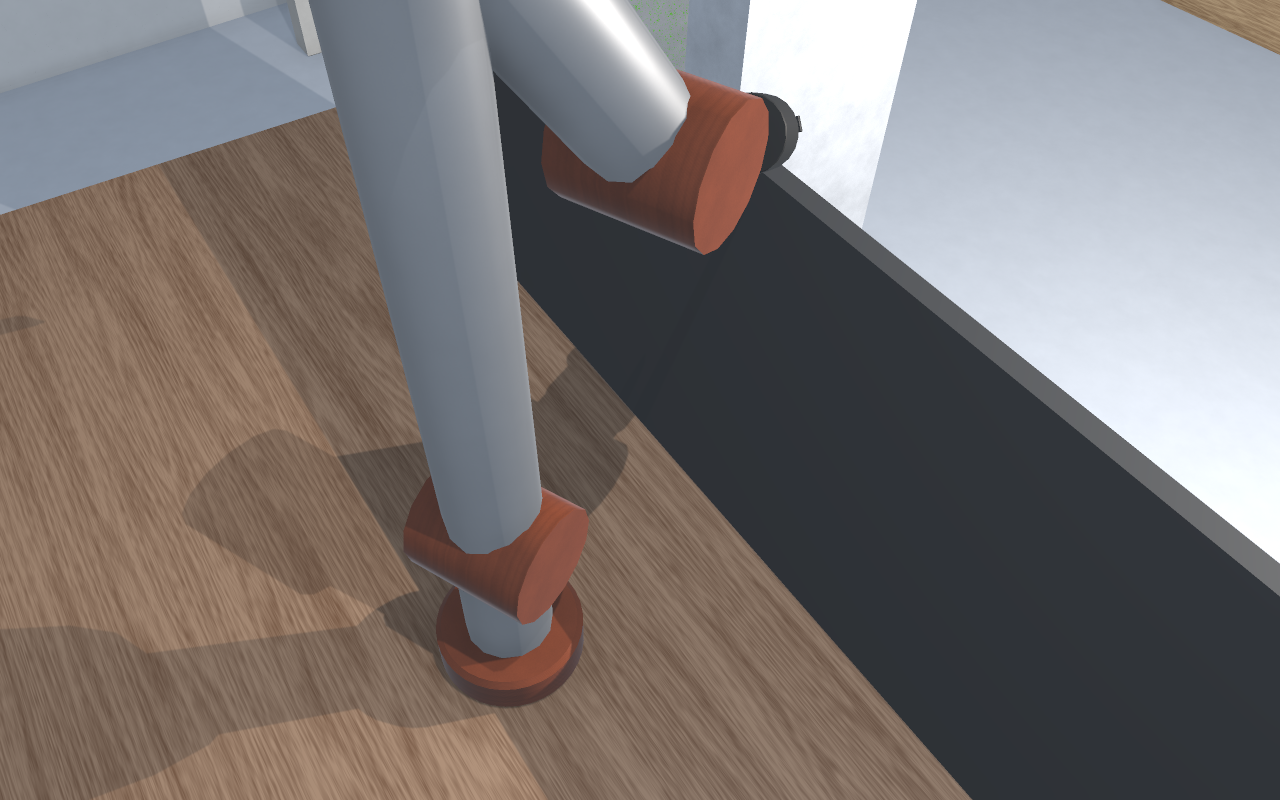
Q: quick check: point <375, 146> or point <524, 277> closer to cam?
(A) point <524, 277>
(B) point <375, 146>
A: B
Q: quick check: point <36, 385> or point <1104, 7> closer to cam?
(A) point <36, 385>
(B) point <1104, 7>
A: A
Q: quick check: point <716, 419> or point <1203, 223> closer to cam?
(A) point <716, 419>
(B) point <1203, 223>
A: A
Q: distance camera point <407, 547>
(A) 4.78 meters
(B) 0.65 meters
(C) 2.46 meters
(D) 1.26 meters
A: B
